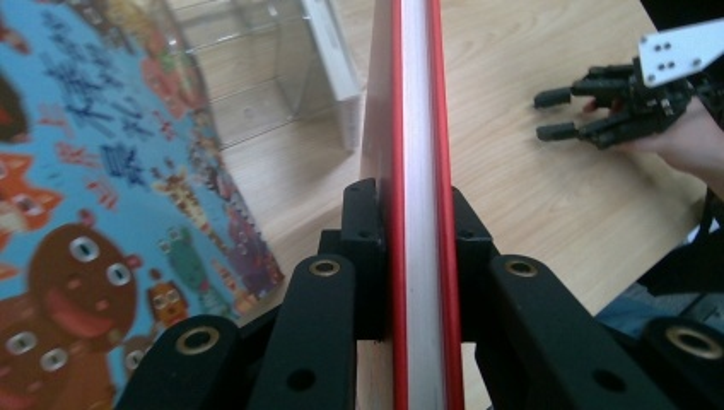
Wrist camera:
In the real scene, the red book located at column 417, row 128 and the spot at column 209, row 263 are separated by 17.1cm, point to point.
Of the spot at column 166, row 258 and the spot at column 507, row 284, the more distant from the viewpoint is the spot at column 166, row 258.
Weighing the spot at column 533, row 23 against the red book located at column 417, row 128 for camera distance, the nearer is the red book located at column 417, row 128.
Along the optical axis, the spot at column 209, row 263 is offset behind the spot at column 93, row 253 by 7.7cm.
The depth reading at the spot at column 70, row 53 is 18.5cm.
